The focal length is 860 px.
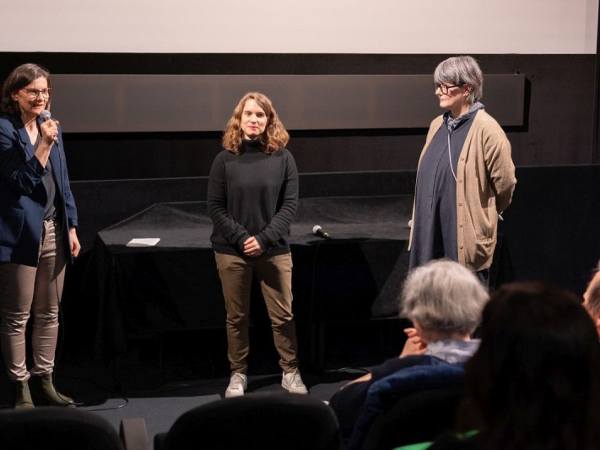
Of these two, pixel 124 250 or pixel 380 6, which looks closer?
pixel 124 250

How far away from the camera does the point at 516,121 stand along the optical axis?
530cm

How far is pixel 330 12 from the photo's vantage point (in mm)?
4956

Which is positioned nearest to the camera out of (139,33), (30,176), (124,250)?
(30,176)

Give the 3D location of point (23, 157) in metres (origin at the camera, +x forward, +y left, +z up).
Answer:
(3.42, 1.11, 0.27)

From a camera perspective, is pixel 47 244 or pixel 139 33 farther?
pixel 139 33

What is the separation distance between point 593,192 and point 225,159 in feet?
8.65

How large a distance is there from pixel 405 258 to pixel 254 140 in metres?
1.04

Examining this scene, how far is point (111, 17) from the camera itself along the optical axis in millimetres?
4642

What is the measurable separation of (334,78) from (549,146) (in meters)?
1.46

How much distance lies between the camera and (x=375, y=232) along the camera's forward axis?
4467 millimetres

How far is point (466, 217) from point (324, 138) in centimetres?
176

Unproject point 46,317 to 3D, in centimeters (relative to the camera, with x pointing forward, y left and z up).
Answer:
(363, 108, -39)

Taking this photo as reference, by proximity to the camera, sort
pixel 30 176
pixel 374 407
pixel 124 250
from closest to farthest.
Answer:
pixel 374 407 → pixel 30 176 → pixel 124 250

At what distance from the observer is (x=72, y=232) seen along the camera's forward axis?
3.72 m

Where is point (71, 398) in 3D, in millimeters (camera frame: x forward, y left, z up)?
(3942, 1055, -798)

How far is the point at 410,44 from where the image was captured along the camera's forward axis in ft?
16.8

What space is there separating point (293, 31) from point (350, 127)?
0.65m

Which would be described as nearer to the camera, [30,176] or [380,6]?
[30,176]

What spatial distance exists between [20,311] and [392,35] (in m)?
2.72

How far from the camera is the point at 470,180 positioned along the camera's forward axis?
11.2 ft

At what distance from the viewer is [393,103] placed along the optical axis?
16.7ft

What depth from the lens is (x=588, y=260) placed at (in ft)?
17.5
